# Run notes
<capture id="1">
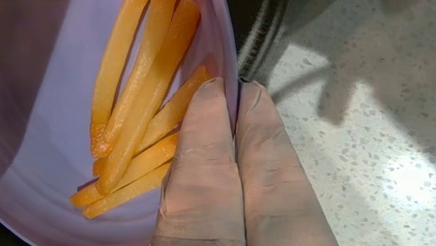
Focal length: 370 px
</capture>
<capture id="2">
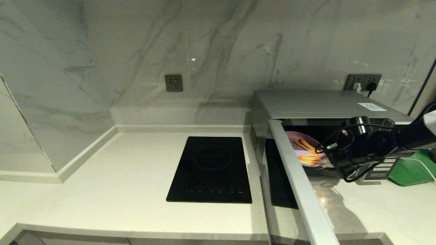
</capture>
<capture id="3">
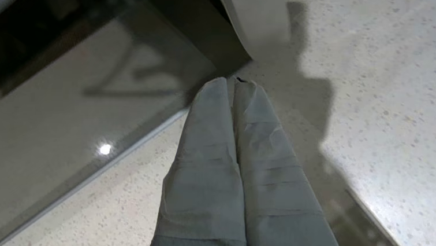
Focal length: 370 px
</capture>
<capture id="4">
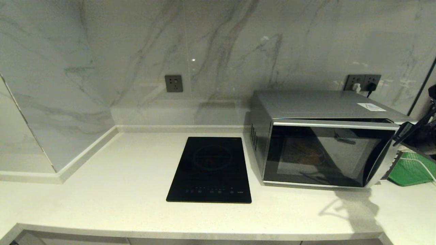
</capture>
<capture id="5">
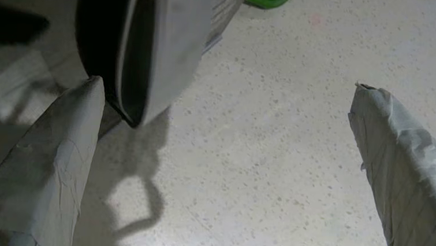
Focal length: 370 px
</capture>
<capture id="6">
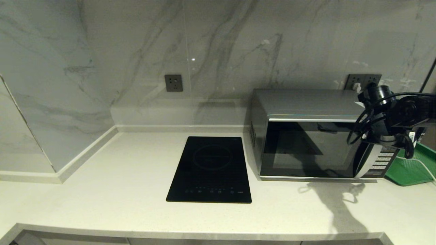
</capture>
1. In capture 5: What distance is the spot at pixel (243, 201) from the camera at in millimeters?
359 mm
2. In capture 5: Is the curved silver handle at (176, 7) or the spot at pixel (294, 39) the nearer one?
The curved silver handle at (176, 7)
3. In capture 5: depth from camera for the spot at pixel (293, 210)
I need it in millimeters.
372 mm
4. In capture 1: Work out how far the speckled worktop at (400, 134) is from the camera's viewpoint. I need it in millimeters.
199 mm
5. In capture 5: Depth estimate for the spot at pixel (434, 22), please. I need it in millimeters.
474 mm
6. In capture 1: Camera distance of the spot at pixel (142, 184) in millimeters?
163 mm
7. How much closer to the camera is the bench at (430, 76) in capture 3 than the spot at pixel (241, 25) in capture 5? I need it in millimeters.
56 mm
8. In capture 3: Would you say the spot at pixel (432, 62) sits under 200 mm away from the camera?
No
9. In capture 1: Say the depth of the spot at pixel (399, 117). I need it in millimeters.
196 mm
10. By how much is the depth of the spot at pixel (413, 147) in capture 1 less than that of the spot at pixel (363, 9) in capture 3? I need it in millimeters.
172 mm
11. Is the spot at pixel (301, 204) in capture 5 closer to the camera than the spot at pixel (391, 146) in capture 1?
No
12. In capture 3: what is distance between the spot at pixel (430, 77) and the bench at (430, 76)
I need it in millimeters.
1 mm
